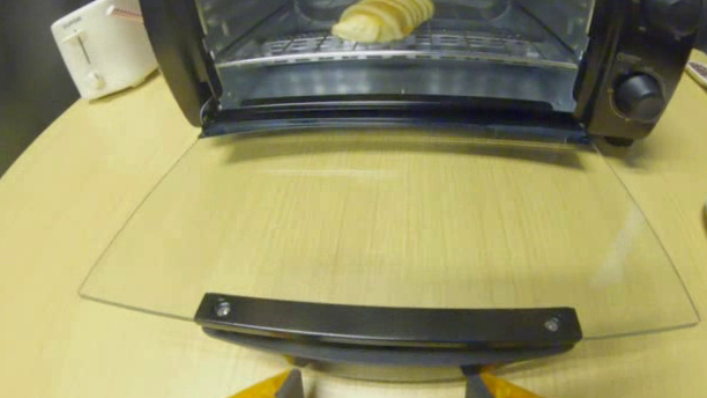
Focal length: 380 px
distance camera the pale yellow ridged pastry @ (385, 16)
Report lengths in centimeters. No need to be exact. Approximately 22 cm.
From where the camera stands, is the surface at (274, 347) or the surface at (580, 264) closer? The surface at (274, 347).
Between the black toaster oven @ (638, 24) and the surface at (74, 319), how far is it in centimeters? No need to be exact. Approximately 42 cm.
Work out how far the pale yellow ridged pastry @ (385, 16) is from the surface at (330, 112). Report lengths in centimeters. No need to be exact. Approximately 8 cm.
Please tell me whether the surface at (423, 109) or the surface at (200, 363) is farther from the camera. The surface at (423, 109).
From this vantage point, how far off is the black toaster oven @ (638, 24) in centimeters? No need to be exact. Approximately 15 cm.
